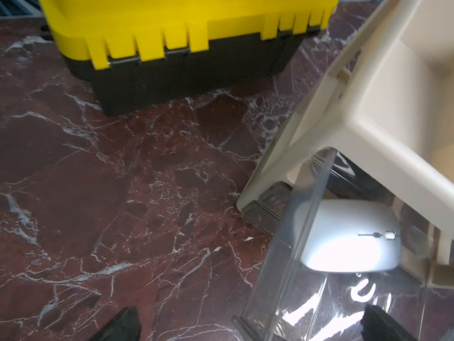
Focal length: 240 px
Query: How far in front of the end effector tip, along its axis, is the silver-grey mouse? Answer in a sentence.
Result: The remaining forward travel before the fingers are even with the silver-grey mouse is 91 mm.
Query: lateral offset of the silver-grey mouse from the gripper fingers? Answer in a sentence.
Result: The left/right gap between the gripper fingers and the silver-grey mouse measures 84 mm right.
